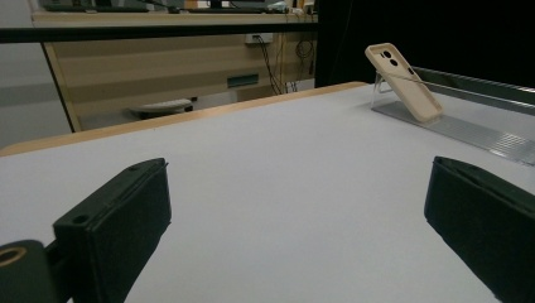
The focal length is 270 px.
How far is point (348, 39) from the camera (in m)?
1.493
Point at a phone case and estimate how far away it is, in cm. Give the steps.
Position in the image: (390, 65)
Edge pixels: (375, 44), (433, 118)
Size in the image = sqrt((433 - 375)^2 + (118 - 44)^2) = 94 px
Actual size: about 17.4 cm
Distance from the camera = focal length * actual size / size in the image = 270 * 17.4 / 94 = 50.0 cm
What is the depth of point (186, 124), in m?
0.445
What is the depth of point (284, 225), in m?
0.243
